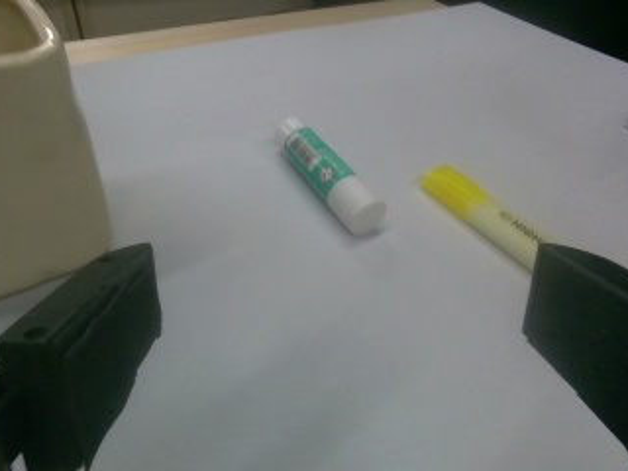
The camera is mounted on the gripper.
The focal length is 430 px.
Would a hand coming straight in from the left edge of the frame pass the highlighter at pixel 450,187's horizontal position before reaching the glue stick at pixel 354,205's?

no

Should a rope on the highlighter at pixel 450,187 be pulled leftwards to centre it in the frame?

yes

